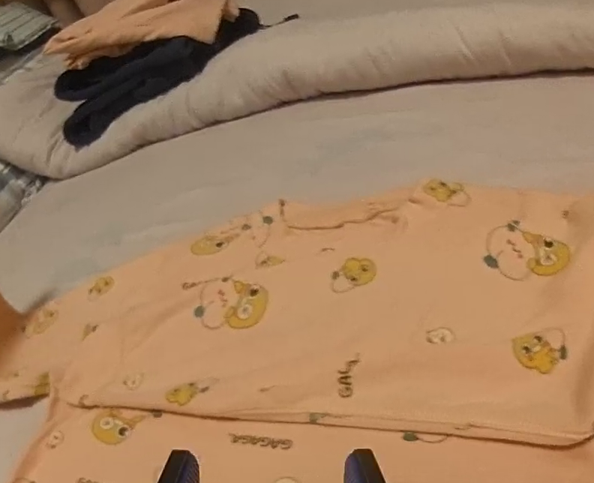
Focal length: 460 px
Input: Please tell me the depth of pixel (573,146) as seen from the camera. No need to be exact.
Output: approx. 282 millimeters
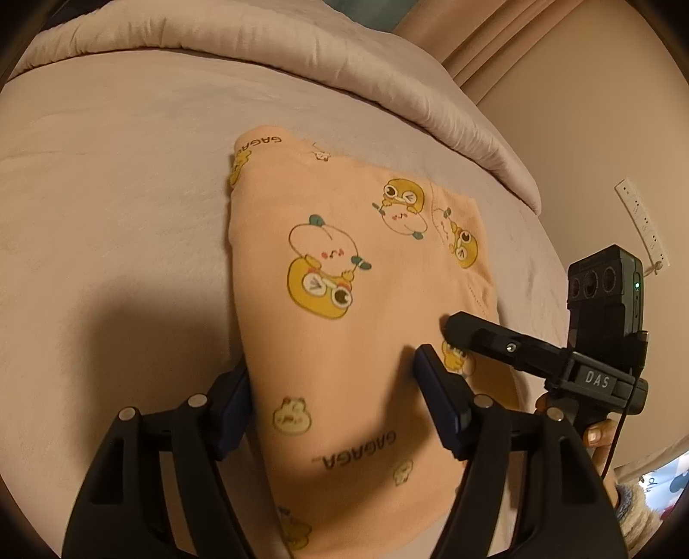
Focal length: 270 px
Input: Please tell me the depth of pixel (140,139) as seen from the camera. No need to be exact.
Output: approx. 109 millimeters
